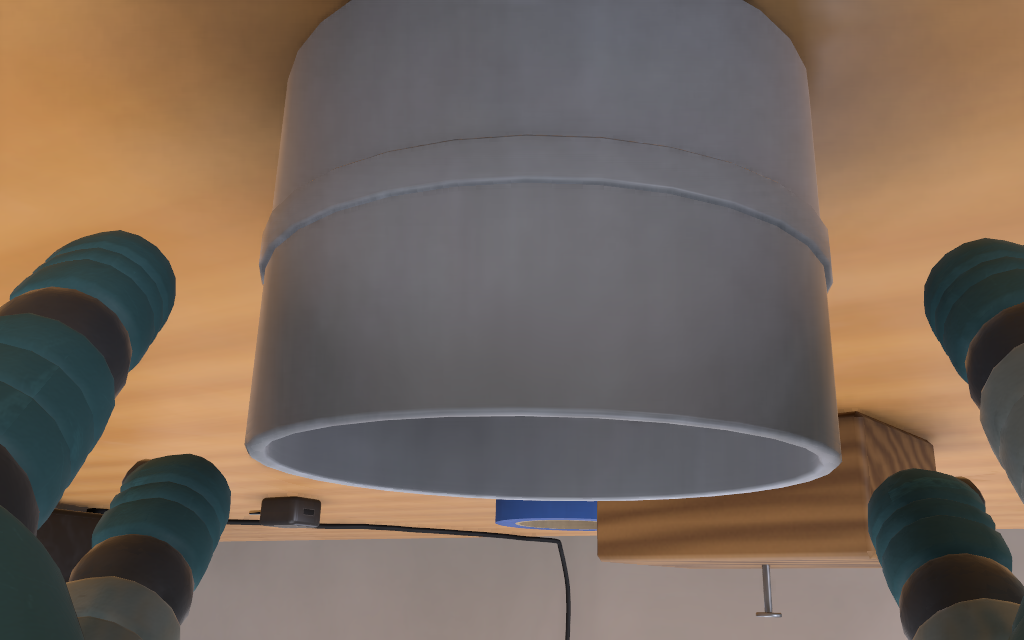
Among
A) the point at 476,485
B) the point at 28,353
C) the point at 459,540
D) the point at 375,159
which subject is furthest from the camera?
the point at 459,540

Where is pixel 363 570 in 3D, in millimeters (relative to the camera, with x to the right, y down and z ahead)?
(-242, 409, 1426)

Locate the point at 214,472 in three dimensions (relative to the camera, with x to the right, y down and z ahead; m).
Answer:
(-0.046, 0.024, 0.136)

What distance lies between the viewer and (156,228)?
0.20m

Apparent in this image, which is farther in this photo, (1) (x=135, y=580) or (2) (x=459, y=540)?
(2) (x=459, y=540)

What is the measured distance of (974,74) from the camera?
13.5 centimetres

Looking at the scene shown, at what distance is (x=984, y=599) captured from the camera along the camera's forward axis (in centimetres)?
10.6

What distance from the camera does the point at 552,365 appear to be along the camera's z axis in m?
0.10

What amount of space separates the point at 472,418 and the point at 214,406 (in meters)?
0.25

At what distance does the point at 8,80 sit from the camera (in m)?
0.14

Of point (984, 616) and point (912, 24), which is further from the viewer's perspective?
point (912, 24)

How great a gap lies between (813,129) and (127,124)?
0.398 feet

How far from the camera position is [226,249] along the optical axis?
21.2 cm

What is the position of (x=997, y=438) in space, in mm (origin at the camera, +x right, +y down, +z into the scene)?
(50, 12, 90)

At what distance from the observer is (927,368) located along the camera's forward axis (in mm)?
300

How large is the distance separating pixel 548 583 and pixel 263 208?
113.5 centimetres

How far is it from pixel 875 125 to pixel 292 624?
1496mm

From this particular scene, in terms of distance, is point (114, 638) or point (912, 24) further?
point (912, 24)

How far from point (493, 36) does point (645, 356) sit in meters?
0.04

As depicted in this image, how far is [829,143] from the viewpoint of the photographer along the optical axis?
15.6 cm

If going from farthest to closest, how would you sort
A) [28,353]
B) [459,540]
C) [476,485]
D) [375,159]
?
[459,540]
[476,485]
[375,159]
[28,353]

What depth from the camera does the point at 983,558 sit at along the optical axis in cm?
11.4

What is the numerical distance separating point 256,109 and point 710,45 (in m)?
0.08
